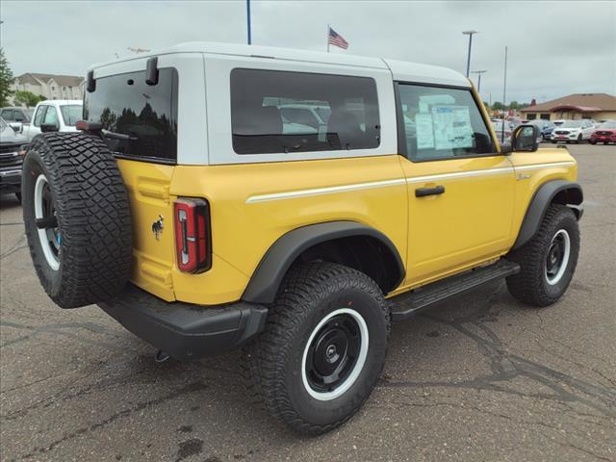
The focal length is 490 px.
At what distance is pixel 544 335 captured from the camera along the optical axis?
3719 mm

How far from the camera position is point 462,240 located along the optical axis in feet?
10.9

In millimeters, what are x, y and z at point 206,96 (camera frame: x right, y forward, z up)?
(-444, 2127, 588)

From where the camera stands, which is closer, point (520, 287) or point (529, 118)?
point (520, 287)

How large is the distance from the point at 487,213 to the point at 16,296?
4.23 m

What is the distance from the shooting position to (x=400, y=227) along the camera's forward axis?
9.35 feet

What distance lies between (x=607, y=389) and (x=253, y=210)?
246cm

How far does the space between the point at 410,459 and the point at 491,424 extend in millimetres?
554

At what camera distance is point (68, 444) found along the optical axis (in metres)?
2.54

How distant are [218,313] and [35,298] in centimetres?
317

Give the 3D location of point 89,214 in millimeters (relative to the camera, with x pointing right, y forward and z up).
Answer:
(-970, 2162, 75)

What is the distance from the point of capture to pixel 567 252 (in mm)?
4348

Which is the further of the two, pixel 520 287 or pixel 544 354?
pixel 520 287

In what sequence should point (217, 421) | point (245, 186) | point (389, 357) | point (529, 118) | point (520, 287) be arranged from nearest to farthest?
point (245, 186) → point (217, 421) → point (389, 357) → point (520, 287) → point (529, 118)

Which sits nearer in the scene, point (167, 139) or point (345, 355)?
point (167, 139)

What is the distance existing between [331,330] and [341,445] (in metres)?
0.58

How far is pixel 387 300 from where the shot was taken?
10.4ft

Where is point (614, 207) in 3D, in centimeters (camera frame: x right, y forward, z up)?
(556, 882, 43)

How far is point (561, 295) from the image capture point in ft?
14.2

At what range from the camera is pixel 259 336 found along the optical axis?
7.78ft

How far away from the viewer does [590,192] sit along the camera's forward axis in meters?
10.5

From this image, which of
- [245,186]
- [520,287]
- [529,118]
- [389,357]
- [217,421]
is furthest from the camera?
[529,118]

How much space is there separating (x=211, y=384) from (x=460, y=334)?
75.4 inches
